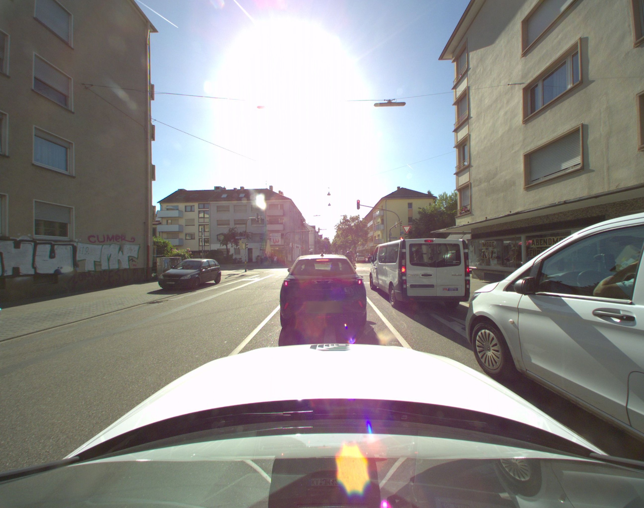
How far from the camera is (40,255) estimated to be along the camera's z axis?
9121 millimetres

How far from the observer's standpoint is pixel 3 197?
818cm

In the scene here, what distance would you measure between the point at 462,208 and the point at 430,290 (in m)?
11.1

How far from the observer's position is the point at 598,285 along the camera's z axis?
190 cm

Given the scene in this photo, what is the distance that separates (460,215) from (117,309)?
56.1 ft

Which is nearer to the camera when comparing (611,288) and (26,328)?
(611,288)

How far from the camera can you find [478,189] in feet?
43.5

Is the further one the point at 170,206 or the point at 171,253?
the point at 170,206

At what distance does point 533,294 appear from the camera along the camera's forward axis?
2.45 m

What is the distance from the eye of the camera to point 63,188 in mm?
9962

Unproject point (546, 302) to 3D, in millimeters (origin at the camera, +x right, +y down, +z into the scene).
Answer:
(2064, 467, 2259)

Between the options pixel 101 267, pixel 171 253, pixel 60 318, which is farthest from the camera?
pixel 171 253

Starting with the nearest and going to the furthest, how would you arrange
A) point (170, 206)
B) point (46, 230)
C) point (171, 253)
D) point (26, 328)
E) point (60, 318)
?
point (26, 328) → point (60, 318) → point (46, 230) → point (171, 253) → point (170, 206)

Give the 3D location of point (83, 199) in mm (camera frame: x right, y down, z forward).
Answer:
(-10835, -2323, 10747)

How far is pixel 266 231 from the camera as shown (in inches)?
1862

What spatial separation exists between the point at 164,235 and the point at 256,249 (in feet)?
60.8

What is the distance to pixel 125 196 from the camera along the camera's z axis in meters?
13.0

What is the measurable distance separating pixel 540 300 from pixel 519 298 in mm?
246

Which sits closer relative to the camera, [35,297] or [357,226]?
[35,297]

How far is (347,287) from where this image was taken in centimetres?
470

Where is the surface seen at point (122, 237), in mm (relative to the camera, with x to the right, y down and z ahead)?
(-10802, -804, 12759)

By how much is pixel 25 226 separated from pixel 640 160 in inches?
760

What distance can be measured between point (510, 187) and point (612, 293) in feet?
37.5
